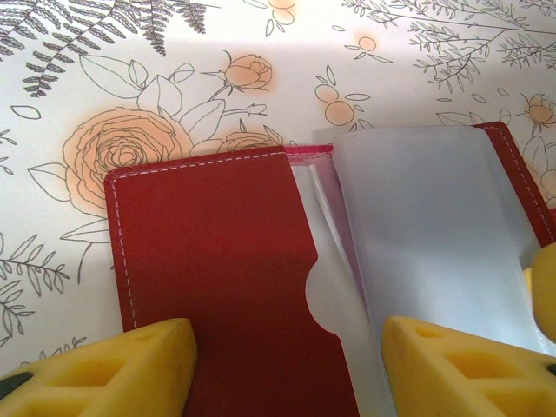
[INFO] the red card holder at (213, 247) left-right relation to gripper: left
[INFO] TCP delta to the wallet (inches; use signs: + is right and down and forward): [2.0, -0.8, 1.4]
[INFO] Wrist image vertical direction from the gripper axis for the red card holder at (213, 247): up
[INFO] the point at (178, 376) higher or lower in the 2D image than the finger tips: lower
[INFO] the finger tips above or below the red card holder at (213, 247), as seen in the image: below
